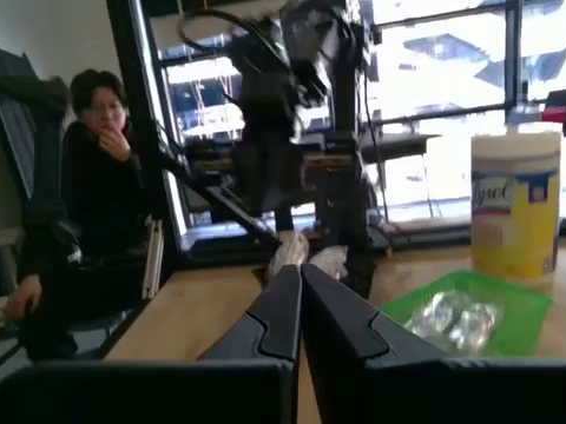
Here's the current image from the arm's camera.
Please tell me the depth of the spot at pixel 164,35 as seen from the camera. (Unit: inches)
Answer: around 131.0 inches
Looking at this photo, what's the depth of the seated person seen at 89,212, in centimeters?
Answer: around 145.0 centimeters
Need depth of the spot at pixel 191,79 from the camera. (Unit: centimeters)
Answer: around 344.5 centimeters
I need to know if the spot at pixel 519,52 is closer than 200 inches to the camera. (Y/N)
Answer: Y
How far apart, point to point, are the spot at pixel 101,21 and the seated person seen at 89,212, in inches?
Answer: around 87.9 inches
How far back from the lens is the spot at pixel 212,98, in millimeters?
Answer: around 3454 millimeters
